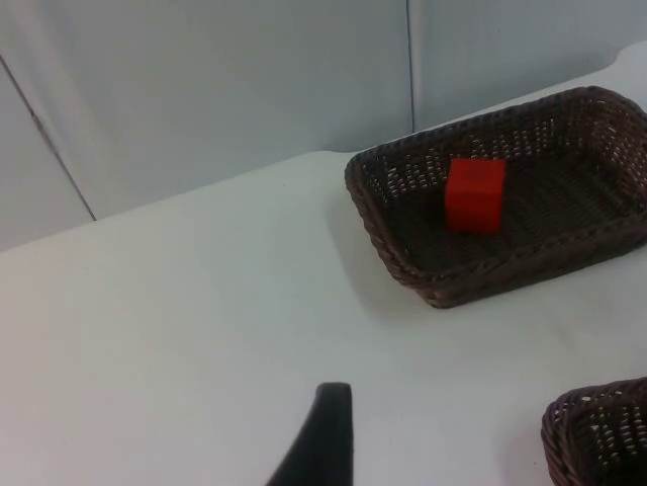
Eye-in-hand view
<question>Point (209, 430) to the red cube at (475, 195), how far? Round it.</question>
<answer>30 cm.</answer>
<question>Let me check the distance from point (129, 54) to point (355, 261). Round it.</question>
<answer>29 cm.</answer>
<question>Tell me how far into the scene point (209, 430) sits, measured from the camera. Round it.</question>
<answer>51 cm.</answer>
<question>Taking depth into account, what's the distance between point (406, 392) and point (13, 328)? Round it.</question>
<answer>39 cm.</answer>
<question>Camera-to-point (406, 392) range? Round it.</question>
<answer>51 cm.</answer>
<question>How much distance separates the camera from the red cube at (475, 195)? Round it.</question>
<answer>56 cm.</answer>
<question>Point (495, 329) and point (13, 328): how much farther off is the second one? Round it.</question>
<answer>8 cm.</answer>
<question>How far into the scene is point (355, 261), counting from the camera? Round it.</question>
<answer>61 cm.</answer>
